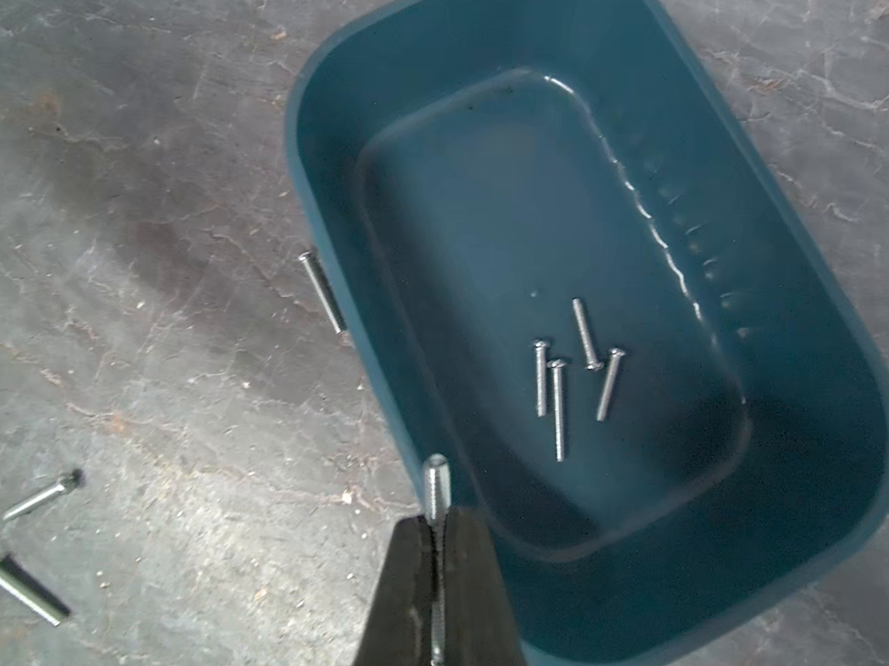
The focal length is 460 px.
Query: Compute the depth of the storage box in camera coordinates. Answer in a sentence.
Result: It's 18.0 cm away.
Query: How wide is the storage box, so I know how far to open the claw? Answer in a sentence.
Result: I'd put it at 16.7 cm.
